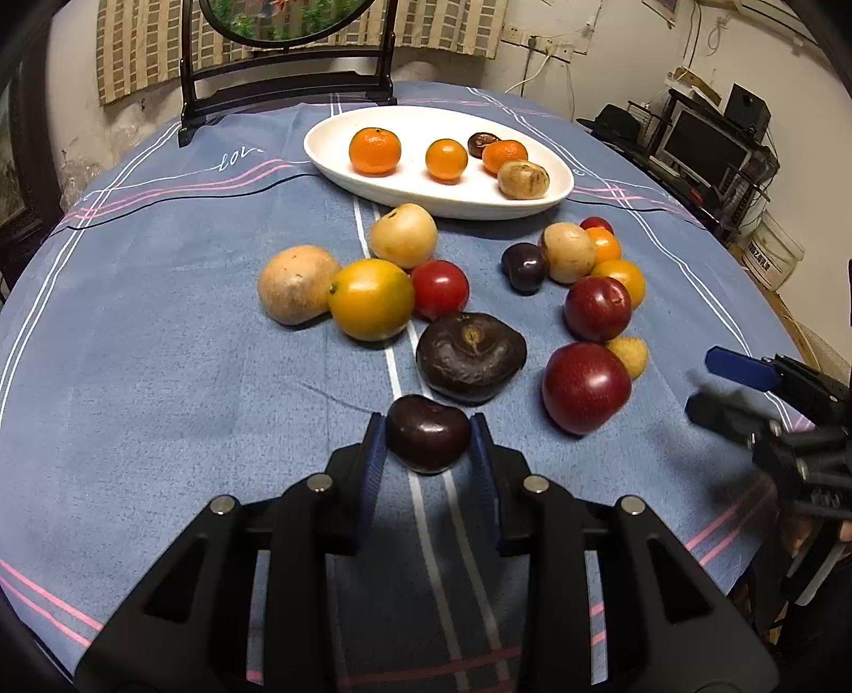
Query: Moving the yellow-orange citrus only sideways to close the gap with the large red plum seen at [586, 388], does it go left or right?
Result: Right
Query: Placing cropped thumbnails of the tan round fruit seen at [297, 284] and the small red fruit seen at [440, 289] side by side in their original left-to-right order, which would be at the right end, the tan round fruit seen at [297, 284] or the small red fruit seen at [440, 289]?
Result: The small red fruit
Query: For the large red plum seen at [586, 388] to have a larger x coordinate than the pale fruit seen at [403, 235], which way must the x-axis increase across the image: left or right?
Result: Right
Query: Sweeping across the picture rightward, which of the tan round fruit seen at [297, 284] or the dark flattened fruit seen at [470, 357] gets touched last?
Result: The dark flattened fruit
